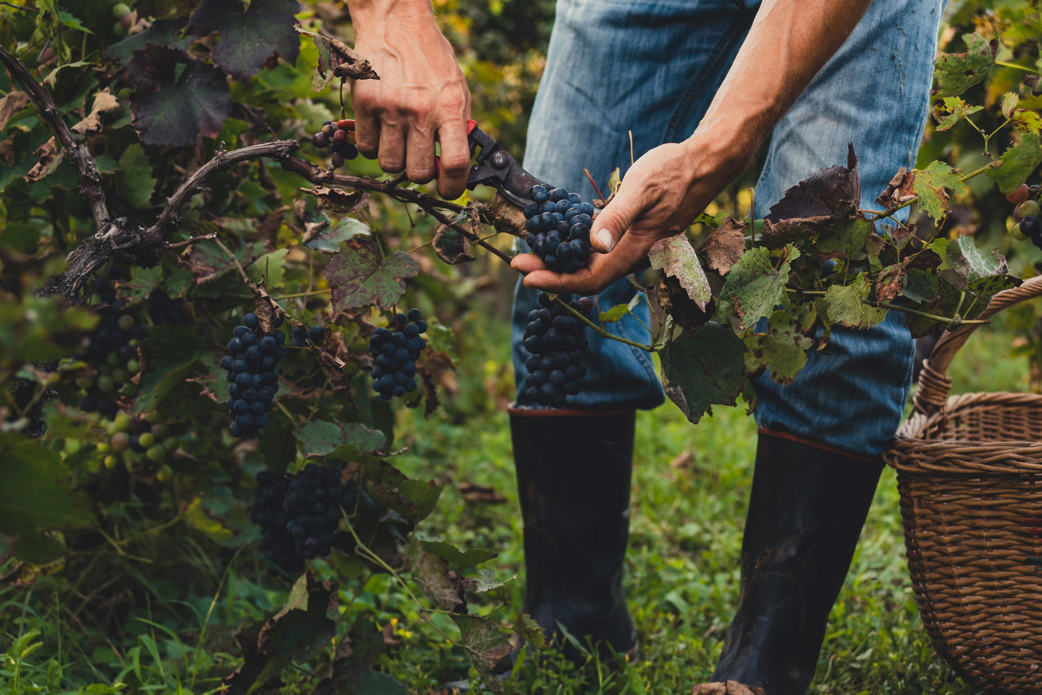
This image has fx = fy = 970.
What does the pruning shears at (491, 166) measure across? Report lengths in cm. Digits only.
5.0
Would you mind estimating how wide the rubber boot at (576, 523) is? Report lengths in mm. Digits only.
129
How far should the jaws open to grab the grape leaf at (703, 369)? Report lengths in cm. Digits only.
9.0
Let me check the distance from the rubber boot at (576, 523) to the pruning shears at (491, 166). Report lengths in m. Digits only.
0.475
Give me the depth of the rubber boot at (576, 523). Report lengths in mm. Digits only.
1193
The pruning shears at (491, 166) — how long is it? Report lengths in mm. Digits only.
214
